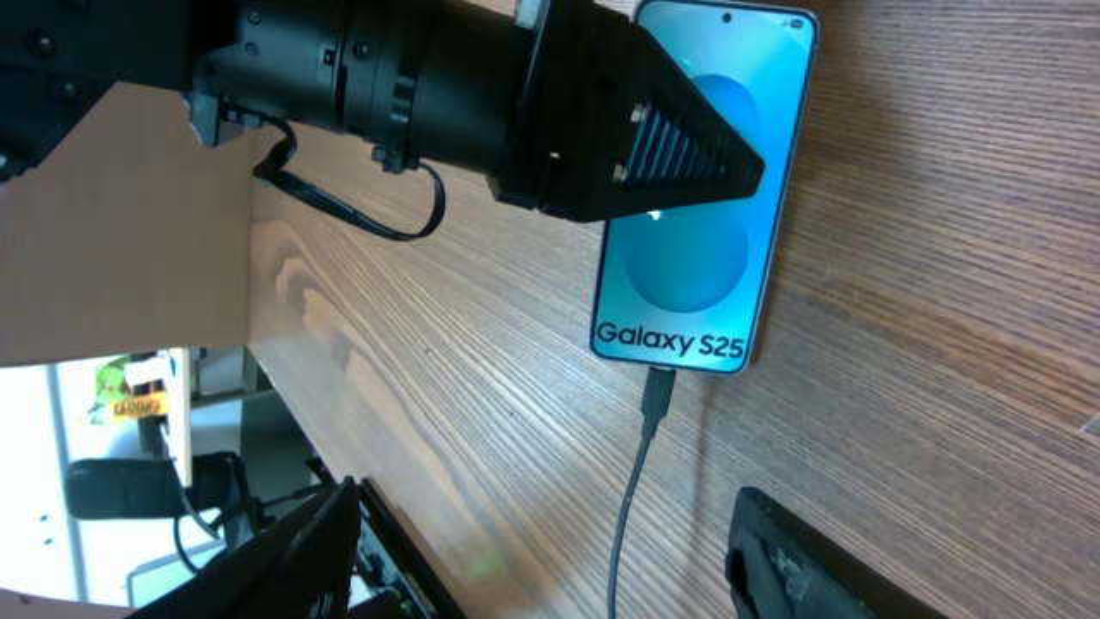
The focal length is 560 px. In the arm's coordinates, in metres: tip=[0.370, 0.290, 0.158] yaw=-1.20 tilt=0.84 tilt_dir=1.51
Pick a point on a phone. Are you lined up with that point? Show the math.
Phone: pixel (684, 258)
Spot straight below the gripper: (859, 365)
Error right in the image: about -0.048 m
Error up in the image: about 0.039 m
Image right, in the arm's axes = (cos(yaw), sin(yaw)) = (cos(-1.20), sin(-1.20)) = (0.362, -0.932)
Image up, in the arm's axes = (-sin(yaw), cos(yaw)) = (0.932, 0.362)
Move = error right * image right + error up * image up = -0.048 * (0.362, -0.932) + 0.039 * (0.932, 0.362) = (0.019, 0.059) m
Goal = tip + move = (0.370, 0.290) + (0.019, 0.059) = (0.389, 0.349) m
Length of the move = sqrt(0.019^2 + 0.059^2) = 0.062 m
Lined up (within 0.02 m)? 0.062 >= 0.02, so no
